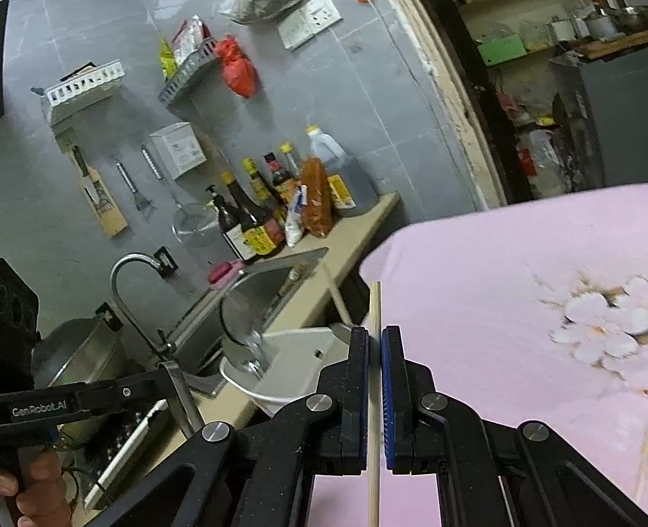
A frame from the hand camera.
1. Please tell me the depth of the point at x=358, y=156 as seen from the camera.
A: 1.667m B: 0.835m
B
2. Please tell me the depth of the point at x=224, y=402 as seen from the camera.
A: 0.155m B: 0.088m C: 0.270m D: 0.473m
D
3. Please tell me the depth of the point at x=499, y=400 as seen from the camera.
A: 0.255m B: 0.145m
A
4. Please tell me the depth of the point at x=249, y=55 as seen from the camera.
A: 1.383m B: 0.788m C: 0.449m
B
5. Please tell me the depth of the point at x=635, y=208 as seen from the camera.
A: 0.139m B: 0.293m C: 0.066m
B
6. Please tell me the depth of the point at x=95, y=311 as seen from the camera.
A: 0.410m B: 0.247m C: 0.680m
C
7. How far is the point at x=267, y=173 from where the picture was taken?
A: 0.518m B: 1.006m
B
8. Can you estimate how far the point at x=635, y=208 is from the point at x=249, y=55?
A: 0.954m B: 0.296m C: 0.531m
A
